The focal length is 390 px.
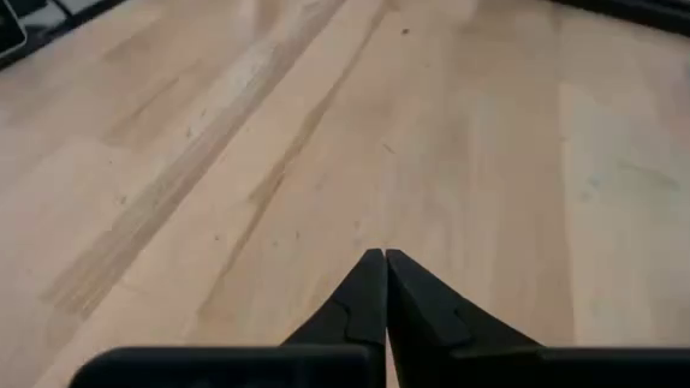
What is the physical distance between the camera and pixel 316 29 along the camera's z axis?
38.0 centimetres

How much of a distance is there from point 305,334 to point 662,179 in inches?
13.95

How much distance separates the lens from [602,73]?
40.0 cm

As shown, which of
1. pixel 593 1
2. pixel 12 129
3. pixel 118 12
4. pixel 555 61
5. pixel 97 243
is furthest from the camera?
pixel 593 1

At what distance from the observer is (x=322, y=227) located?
0.761 ft

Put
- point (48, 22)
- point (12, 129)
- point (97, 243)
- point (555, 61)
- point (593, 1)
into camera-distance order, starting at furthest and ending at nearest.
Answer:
point (593, 1)
point (555, 61)
point (48, 22)
point (12, 129)
point (97, 243)

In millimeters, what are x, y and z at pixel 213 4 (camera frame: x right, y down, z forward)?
(-131, -189, 386)

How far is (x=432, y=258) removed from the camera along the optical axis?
228 millimetres

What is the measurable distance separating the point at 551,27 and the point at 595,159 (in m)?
0.229

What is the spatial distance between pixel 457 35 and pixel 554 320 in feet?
1.017

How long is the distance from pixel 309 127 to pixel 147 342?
0.572 feet

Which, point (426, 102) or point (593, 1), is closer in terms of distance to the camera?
point (426, 102)

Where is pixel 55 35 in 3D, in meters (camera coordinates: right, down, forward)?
(-0.241, -0.132, 0.321)

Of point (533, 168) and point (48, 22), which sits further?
point (48, 22)

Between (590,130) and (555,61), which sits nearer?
(590,130)

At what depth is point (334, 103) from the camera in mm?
310

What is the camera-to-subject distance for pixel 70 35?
32.3cm

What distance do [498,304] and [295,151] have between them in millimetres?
160

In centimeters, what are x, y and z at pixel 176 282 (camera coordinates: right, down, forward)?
(-8.7, 4.6, 19.8)

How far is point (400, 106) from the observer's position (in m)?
0.319

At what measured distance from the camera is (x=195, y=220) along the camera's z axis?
0.224 meters

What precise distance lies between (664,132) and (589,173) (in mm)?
117

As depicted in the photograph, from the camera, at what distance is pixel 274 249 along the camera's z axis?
219 mm
